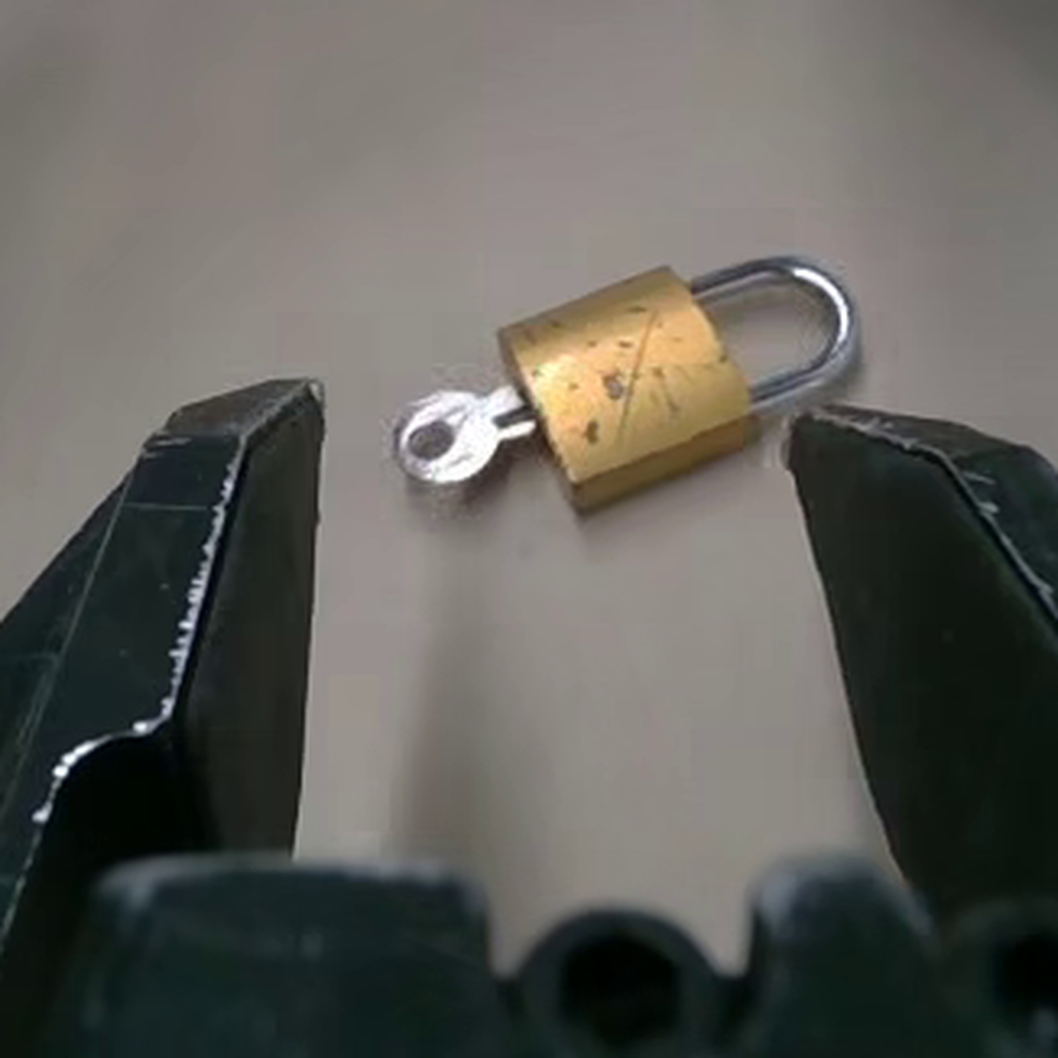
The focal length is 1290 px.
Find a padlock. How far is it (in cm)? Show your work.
Location: (631, 387)
Edge pixels: (409, 472), (847, 300)
Apparent span = sqrt((847 - 409)**2 + (472 - 300)**2) = 471 px
Physical span ~ 5.6 cm
Distance = focal length * physical span / apparent span = 1290 * 5.6 / 471 = 15.3 cm
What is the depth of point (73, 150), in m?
0.183
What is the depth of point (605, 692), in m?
0.131
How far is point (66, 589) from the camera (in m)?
0.070
